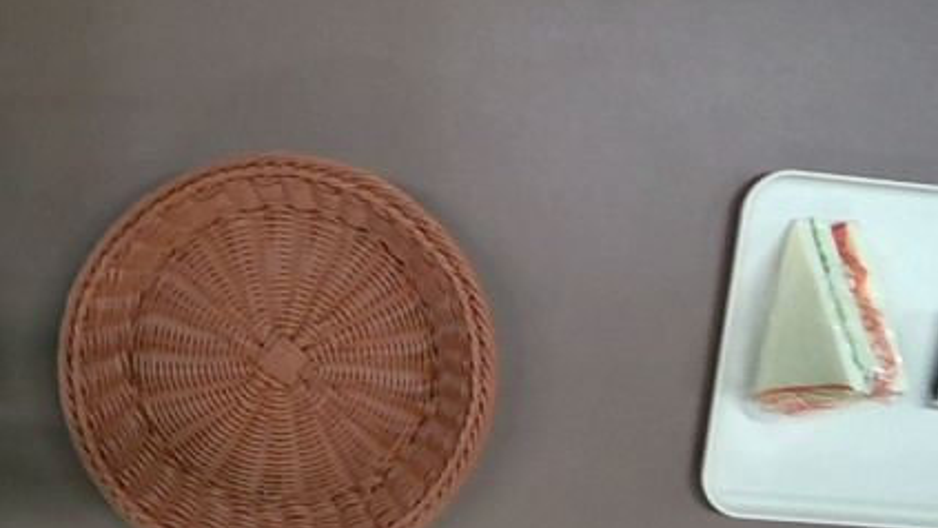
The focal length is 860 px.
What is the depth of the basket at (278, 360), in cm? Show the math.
Physical span ≈ 28.8 cm
Edge pixels: (60, 366), (493, 366)
Apparent span = 493 - 60 = 433 px
Distance from the camera = focal length * physical span / apparent span = 860 * 28.8 / 433 = 57.2 cm
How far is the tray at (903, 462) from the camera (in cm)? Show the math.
Physical span ≈ 26.6 cm
Edge pixels: (897, 526), (923, 186)
Apparent span = sqrt((923 - 897)^2 + (526 - 186)^2) = 341 px
Distance from the camera = focal length * physical span / apparent span = 860 * 26.6 / 341 = 67.1 cm
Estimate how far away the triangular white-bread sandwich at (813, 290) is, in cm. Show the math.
Physical span ≈ 13.8 cm
Edge pixels: (804, 219), (830, 406)
Apparent span = sqrt((830 - 804)^2 + (406 - 219)^2) = 189 px
Distance from the camera = focal length * physical span / apparent span = 860 * 13.8 / 189 = 62.8 cm
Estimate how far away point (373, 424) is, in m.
0.625
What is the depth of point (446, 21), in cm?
60.3
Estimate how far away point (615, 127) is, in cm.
61.9
